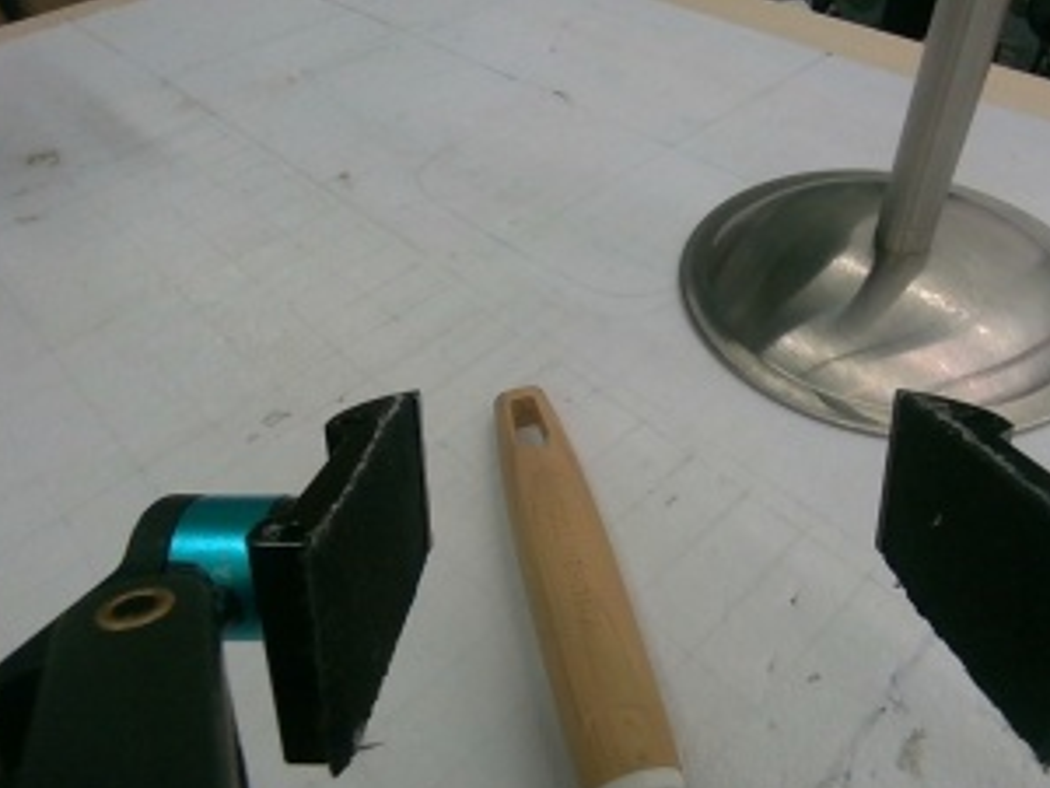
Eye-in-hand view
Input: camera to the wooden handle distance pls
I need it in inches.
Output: 6.3 in
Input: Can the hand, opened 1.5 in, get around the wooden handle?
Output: yes
